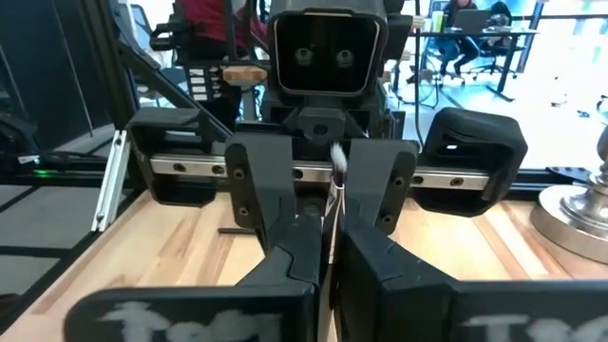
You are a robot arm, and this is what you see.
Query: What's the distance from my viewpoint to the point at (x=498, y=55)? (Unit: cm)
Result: The camera is 403.2 cm from the point at (x=498, y=55).
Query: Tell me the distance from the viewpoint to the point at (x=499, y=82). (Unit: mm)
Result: Looks like 4060 mm.
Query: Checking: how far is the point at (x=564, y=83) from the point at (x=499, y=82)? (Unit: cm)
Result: My estimate is 79.3 cm.
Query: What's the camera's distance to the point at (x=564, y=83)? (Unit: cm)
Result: Somewhere near 395.4 cm.
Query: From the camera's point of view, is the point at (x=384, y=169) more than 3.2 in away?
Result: yep
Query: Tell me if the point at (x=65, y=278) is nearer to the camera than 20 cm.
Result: nope
